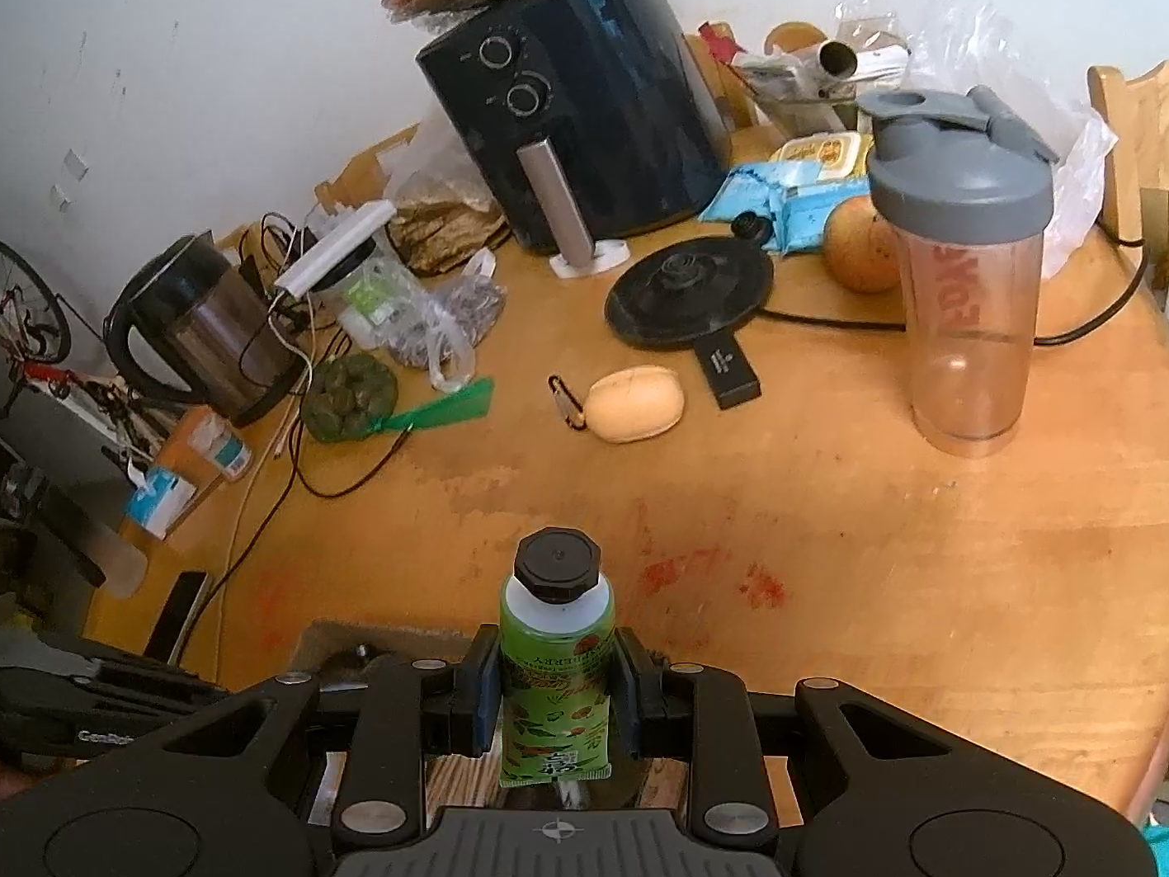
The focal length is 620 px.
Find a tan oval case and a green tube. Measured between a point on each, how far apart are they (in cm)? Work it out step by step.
Tan oval case: at (636, 403), depth ≈ 40.7 cm
Green tube: at (554, 684), depth ≈ 11.3 cm
Difference across the image ≈ 10.6 cm
Depth difference = 40.7 - 11.3 = 29.4 cm
Distance = √(difference across the image² + depth difference²) = √(10.6² + 29.4²) = 31.3 cm
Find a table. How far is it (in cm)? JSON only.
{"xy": [851, 511], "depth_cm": 32.5}
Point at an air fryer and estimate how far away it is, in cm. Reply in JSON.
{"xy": [570, 115], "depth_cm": 51.9}
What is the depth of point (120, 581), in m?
0.615
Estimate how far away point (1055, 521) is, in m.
0.260
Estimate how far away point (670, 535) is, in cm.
37.1
